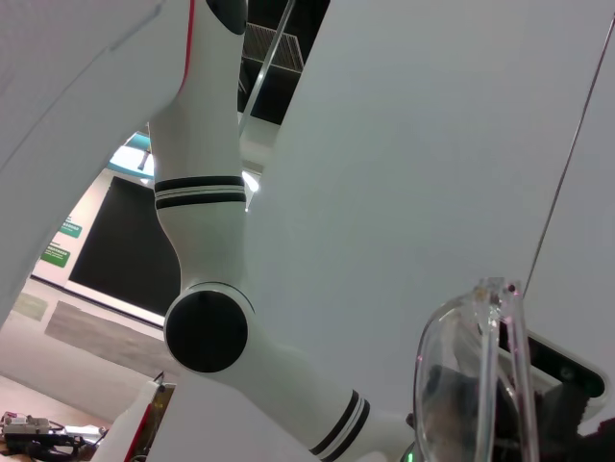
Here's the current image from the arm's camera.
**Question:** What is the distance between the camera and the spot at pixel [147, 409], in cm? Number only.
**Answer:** 197

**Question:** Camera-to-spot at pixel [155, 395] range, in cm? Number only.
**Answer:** 197

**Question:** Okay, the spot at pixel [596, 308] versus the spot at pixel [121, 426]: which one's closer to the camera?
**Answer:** spot at pixel [596, 308]

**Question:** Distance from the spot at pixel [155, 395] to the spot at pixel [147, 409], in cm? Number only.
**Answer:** 5

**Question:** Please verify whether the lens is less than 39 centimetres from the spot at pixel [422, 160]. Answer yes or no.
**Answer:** no

